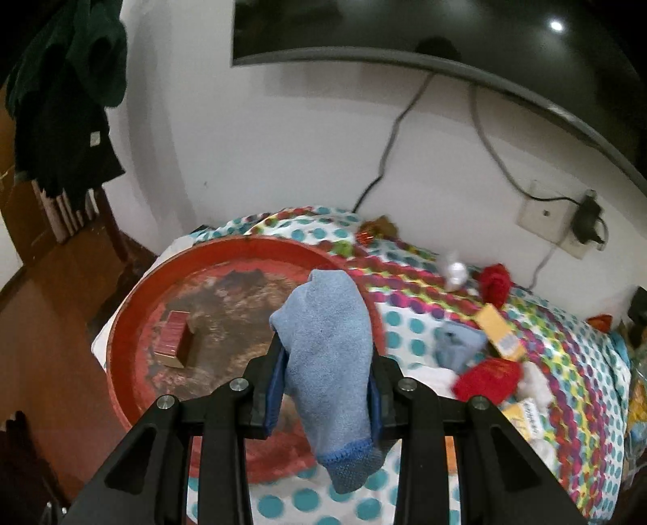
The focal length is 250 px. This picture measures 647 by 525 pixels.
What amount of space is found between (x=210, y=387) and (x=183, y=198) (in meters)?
0.717

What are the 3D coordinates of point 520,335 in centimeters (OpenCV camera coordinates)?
(30.7, 9.5, 28.8)

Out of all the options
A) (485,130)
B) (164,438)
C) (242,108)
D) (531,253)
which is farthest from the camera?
(242,108)

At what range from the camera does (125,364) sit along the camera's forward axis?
0.211 m

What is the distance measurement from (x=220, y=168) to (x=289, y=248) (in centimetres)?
38.1

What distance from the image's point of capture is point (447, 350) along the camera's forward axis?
0.799ft

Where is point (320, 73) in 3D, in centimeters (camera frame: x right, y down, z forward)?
(-0.3, -34.6, 32.7)

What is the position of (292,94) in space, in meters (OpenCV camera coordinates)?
(-0.056, -0.335, 0.373)

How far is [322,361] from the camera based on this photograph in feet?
0.296

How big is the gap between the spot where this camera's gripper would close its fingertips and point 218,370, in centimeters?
17.4

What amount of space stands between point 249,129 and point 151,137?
490mm

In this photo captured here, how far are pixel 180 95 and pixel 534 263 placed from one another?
0.919 meters

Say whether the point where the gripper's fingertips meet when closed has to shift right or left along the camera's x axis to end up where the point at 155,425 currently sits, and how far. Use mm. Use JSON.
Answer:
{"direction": "left", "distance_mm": 51}

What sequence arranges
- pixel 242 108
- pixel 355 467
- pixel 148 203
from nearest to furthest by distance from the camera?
pixel 355 467
pixel 242 108
pixel 148 203

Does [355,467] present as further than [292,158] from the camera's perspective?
No

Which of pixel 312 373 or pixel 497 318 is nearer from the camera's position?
pixel 312 373

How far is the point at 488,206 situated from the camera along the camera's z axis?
334mm

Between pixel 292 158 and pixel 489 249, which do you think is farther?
pixel 292 158

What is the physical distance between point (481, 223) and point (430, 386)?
11.81 inches

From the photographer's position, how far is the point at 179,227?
843 mm

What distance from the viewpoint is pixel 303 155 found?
447 mm

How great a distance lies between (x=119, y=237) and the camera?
30.19 inches

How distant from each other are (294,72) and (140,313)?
0.468 m

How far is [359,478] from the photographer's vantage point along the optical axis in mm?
72

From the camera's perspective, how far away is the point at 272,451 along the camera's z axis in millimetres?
182

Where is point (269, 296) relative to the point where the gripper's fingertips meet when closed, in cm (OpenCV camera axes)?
(-7.2, -0.7, 19.9)

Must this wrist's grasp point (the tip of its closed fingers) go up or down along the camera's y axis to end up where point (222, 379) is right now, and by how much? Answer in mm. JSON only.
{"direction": "down", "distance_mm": 76}
